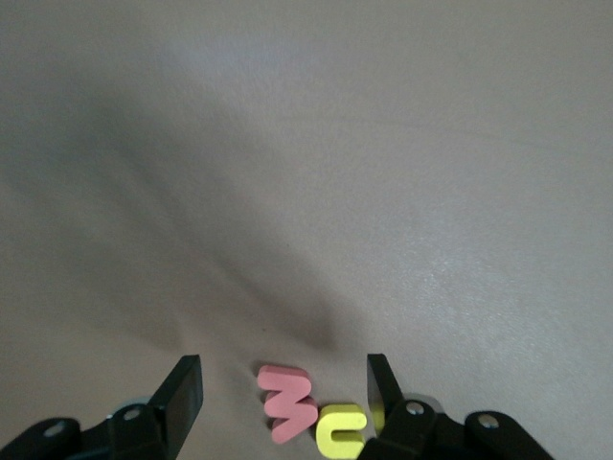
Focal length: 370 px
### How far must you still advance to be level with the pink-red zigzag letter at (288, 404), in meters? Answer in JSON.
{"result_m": 0.008}

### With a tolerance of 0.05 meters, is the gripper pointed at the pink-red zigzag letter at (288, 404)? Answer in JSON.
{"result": true}

